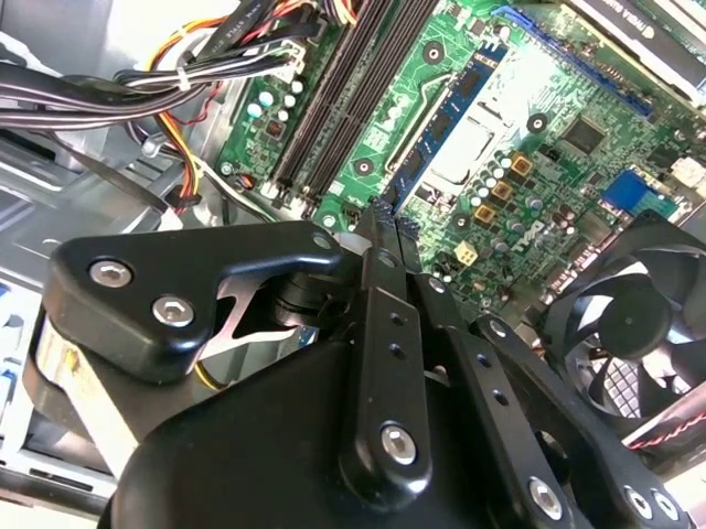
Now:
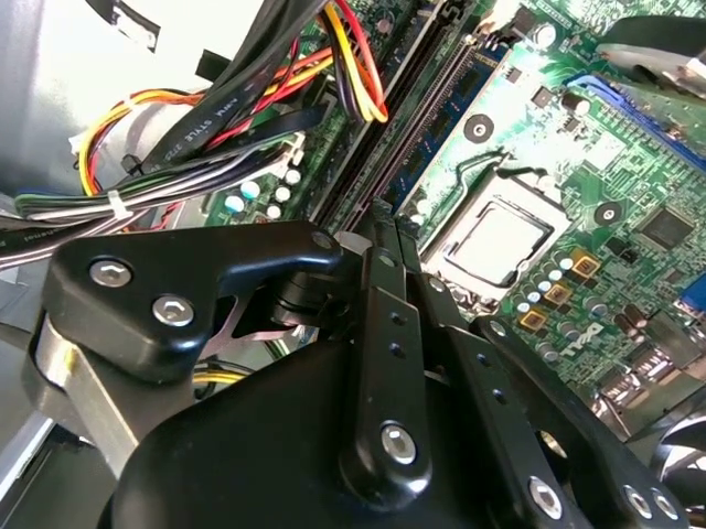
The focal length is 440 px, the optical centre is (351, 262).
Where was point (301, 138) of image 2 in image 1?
[302, 52]
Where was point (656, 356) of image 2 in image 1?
[588, 250]
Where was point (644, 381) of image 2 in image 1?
[580, 273]
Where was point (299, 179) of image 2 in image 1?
[301, 90]
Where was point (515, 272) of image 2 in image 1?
[468, 171]
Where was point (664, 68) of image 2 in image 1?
out of view
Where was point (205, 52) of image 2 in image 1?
out of view
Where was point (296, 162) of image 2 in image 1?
[299, 72]
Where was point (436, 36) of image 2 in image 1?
out of view
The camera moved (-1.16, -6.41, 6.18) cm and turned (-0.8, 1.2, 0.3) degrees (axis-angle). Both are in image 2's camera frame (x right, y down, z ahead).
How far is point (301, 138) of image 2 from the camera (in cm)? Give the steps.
Same point in image 1: (302, 52)
Lens distortion: small
With the camera's turn undone = (302, 52) rotated by (0.8, -1.2, -0.3) degrees = (291, 44)
Parallax in y = 44 - 138 = -94 px
Pixels from centre = 44 - 262 = -218 px
Depth = (focal length · move down - pixels from centre · move ahead) / parallax = (440 · (-6.41) - (-218) · 6.18) / (-94) = (-2820.4 - (-1347.24)) / (-94) = -1473.16 / (-94) = 15.7 cm
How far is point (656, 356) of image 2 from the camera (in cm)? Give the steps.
Same point in image 1: (588, 250)
Lens distortion: small
With the camera's turn undone = (588, 250) rotated by (0.8, -1.2, -0.3) degrees = (576, 243)
Parallax in y = 243 - 356 = -113 px
Pixels from centre = 243 - 262 = -19 px
Depth = (focal length · move down - pixels from centre · move ahead) / parallax = (440 · (-6.41) - (-19) · 6.18) / (-113) = (-2820.4 - (-117.42)) / (-113) = -2702.98 / (-113) = 23.9 cm
